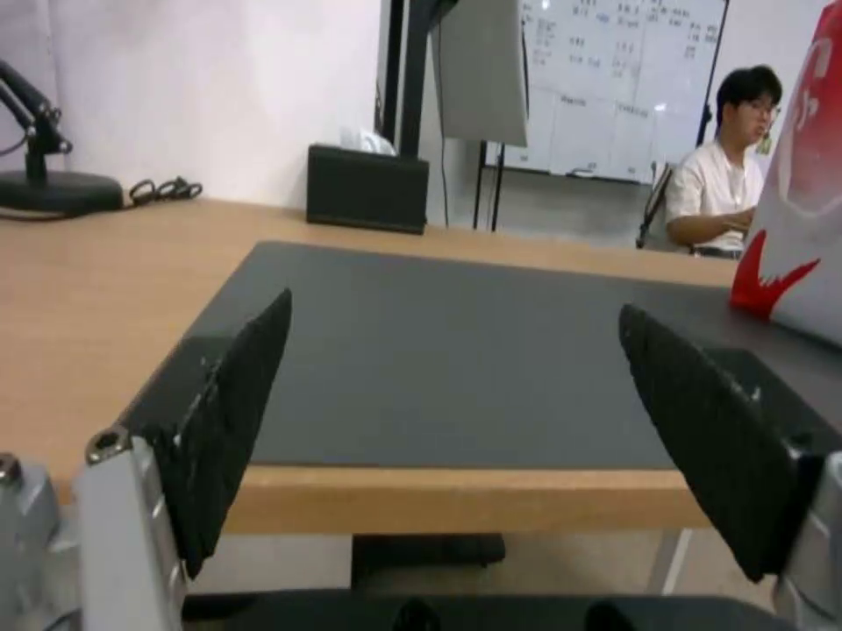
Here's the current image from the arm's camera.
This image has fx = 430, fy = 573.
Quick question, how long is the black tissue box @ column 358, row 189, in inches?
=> 8in.
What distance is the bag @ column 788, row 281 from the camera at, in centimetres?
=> 52cm.
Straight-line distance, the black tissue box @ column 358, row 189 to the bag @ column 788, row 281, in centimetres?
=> 61cm.
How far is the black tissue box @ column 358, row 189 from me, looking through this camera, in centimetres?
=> 72cm.
